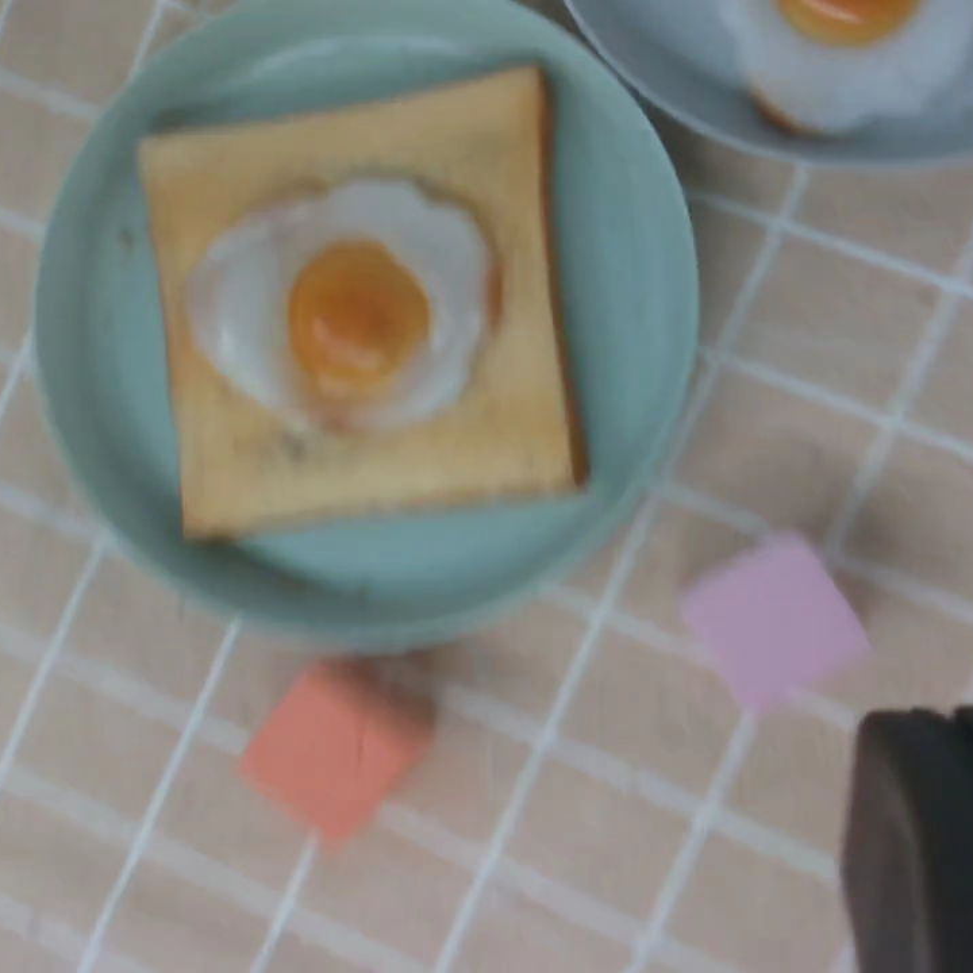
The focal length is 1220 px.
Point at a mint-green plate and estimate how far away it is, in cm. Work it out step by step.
Pixel: (389, 583)
Endpoints: (35, 325), (696, 325)
Apparent size = 696 - 35 = 661 px
True size: about 18.9 cm
Distance from the camera = focal length * true size / apparent size = 1220 * 18.9 / 661 = 34.9 cm
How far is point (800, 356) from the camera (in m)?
0.334
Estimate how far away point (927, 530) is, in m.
0.326
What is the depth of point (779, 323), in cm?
33.5
